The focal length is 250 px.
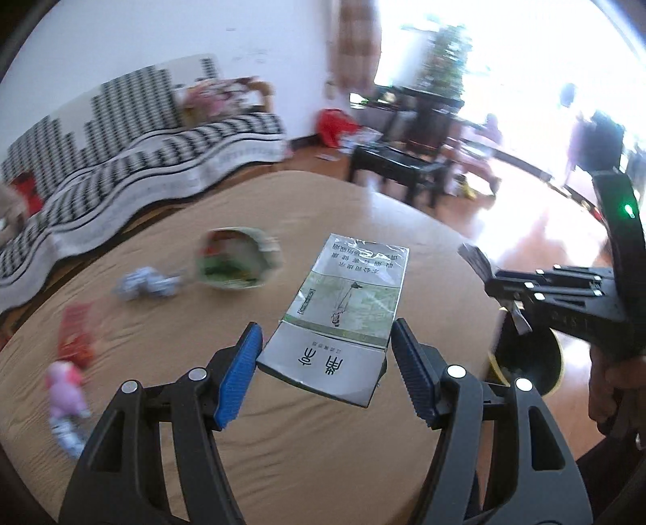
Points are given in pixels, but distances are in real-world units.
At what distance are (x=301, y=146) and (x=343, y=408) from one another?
2.19 metres

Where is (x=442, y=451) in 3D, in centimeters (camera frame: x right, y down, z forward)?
(3.0, 4.9, 4.4)

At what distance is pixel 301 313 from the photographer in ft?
0.40

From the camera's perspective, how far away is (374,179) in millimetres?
1561

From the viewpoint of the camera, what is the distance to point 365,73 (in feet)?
5.72

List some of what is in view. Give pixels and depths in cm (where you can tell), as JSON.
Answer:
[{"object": "red box", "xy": [77, 335]}, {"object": "round wooden table", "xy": [289, 444], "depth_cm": 15.8}, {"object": "pink toy", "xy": [65, 396]}, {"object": "crumpled paper wad", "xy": [145, 283], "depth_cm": 25.4}]

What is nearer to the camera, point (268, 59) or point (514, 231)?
point (514, 231)

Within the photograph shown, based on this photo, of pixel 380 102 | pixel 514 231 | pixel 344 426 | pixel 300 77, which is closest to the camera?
pixel 344 426

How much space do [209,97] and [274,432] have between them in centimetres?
124.1

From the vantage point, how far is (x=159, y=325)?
0.24 metres

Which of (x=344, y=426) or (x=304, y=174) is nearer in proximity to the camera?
(x=344, y=426)

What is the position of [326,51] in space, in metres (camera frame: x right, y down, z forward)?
(0.017, -1.897, 1.650)

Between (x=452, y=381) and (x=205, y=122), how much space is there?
1.30 m

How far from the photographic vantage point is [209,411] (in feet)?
0.20

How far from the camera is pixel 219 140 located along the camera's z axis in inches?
32.26

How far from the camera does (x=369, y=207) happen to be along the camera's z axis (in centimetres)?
41.6

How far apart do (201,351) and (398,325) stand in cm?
20.1

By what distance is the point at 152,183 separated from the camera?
69.1cm
